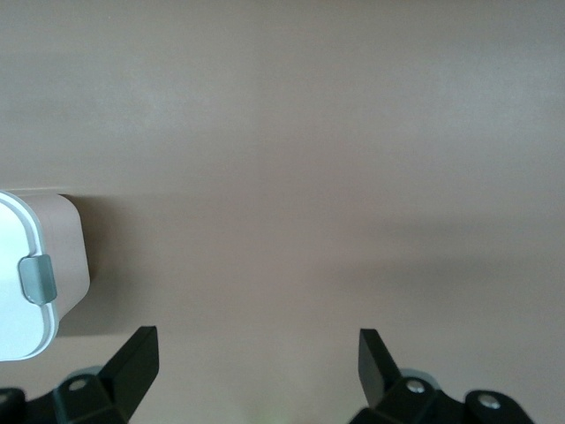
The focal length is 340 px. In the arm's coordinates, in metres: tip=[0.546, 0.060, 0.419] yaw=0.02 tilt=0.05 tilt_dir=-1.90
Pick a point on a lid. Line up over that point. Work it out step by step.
Lid: at (28, 293)
Where the gripper would land: (279, 209)
Error right in the picture ≈ -0.328 m
Error up in the picture ≈ -0.086 m
Picture right, in the arm's axes = (cos(yaw), sin(yaw)) = (cos(0.02), sin(0.02)) = (1.000, 0.020)
Picture up, in the arm's axes = (-sin(yaw), cos(yaw)) = (-0.020, 1.000)
Move = error right × picture right + error up × picture up = -0.328 × (1.000, 0.020) + (-0.086) × (-0.020, 1.000) = (-0.326, -0.093) m
New position = tip + move = (0.546, 0.060) + (-0.326, -0.093) = (0.220, -0.033) m
Distance to move = √((-0.326)² + (-0.093)²) = 0.339 m
Lined up already (within 0.02 m)? 0.339 ≥ 0.02, so no
